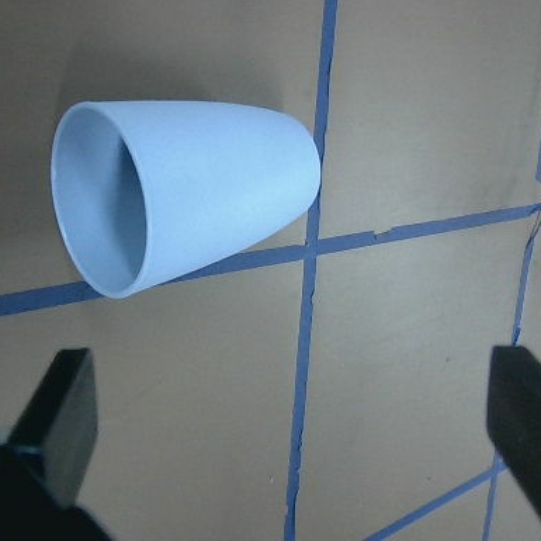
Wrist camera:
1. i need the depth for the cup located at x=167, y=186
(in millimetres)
Somewhere near 240 millimetres.
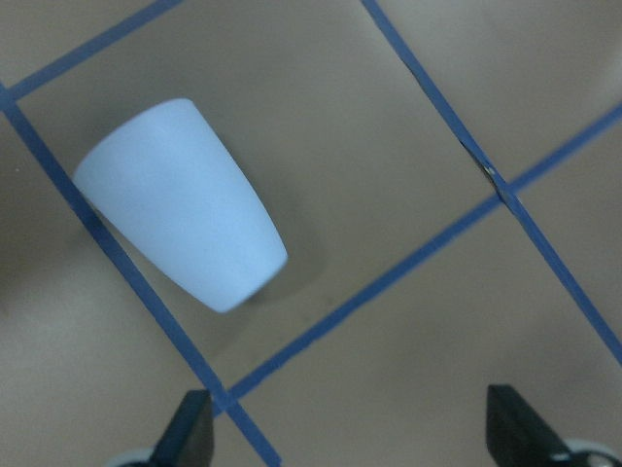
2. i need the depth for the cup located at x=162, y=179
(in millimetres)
Somewhere near 223 millimetres.
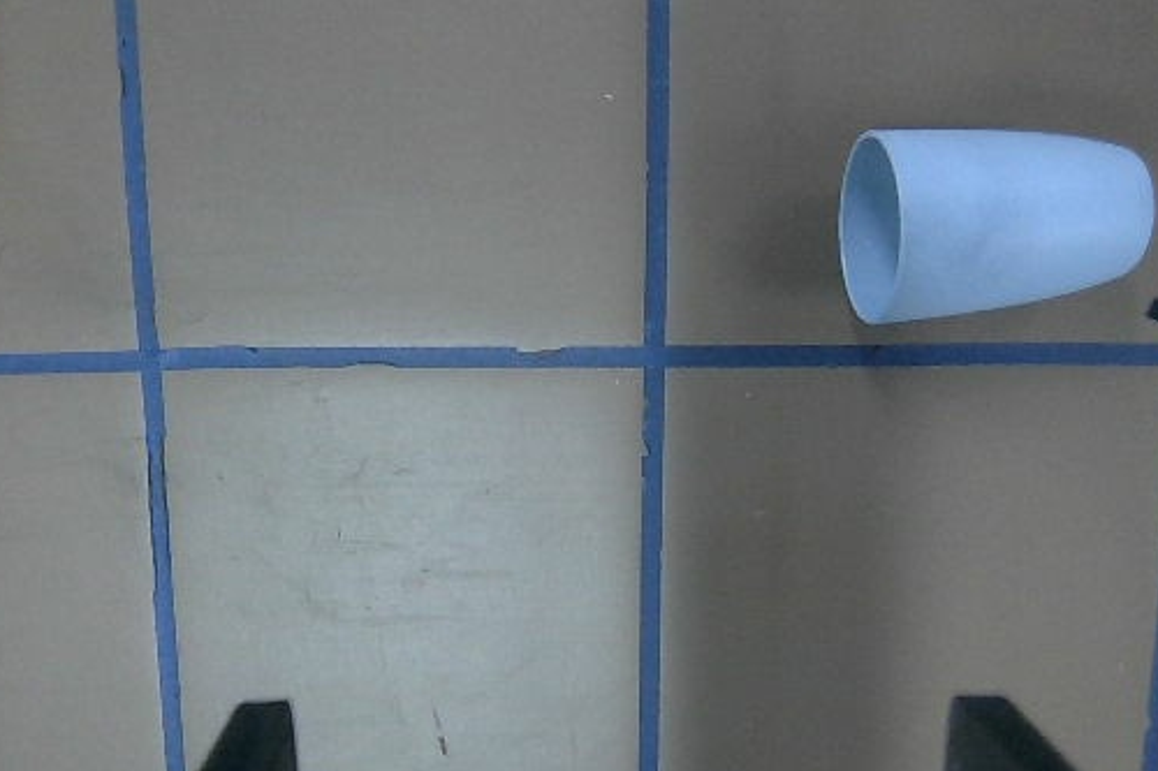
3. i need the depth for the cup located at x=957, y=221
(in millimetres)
Somewhere near 412 millimetres.
